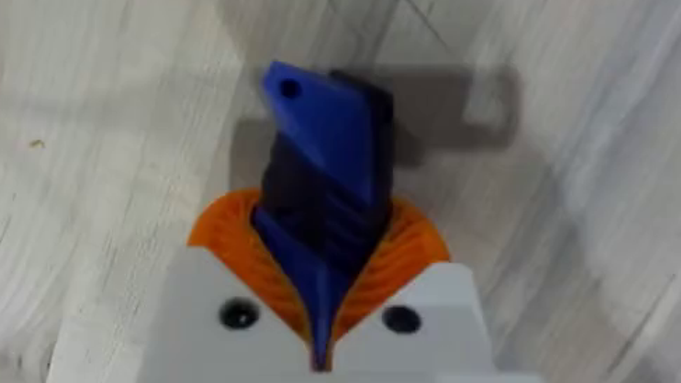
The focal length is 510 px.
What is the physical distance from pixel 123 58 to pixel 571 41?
0.568 feet

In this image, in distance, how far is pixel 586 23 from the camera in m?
0.189

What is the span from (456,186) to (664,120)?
0.079 metres

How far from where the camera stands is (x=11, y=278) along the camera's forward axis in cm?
23.9

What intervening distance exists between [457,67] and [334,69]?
0.046 metres

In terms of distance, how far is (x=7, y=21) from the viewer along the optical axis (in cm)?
20.3

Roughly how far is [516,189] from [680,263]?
0.071 metres

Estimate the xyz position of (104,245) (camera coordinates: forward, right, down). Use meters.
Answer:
(0.229, -0.109, 0.025)

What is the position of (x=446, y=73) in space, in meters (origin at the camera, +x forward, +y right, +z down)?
(0.195, 0.040, -0.045)

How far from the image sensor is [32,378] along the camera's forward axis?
252mm

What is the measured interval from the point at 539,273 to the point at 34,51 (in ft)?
0.754

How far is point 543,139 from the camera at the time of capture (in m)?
0.201

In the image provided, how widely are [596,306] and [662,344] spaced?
0.032 m

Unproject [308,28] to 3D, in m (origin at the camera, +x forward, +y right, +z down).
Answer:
(0.196, -0.013, -0.063)

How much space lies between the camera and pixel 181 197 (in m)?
0.219

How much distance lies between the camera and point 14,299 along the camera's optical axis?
0.242 meters

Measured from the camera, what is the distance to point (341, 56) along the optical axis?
0.643 ft

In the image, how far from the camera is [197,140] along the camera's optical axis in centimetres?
21.1
